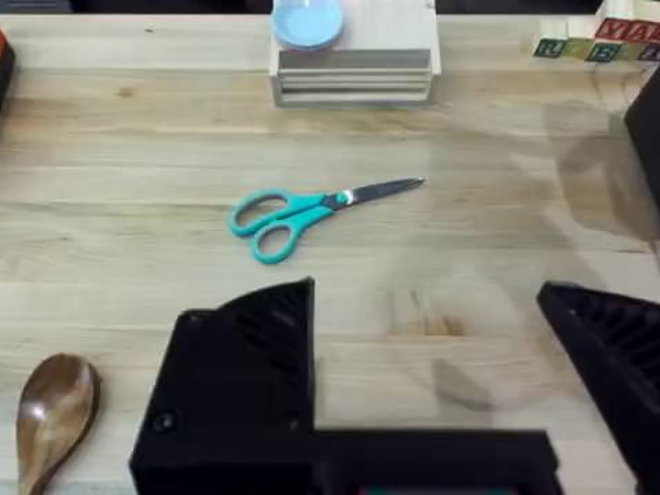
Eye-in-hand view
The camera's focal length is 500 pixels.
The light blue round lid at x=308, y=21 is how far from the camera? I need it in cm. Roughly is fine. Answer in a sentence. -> The estimated depth of the light blue round lid at x=308, y=21 from the camera is 54 cm.
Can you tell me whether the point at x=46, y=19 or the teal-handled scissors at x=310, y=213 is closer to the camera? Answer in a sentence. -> Comparing the point at x=46, y=19 and the teal-handled scissors at x=310, y=213, the smaller distance from the camera belongs to the teal-handled scissors at x=310, y=213.
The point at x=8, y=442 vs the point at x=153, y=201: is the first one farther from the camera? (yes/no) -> No
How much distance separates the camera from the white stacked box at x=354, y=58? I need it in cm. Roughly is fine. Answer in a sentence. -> The white stacked box at x=354, y=58 has a depth from the camera of 55 cm.
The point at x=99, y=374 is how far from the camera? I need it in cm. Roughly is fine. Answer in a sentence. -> From the lens, the point at x=99, y=374 is about 47 cm away.
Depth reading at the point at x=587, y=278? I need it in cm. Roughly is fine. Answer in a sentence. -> The point at x=587, y=278 has a depth from the camera of 51 cm.
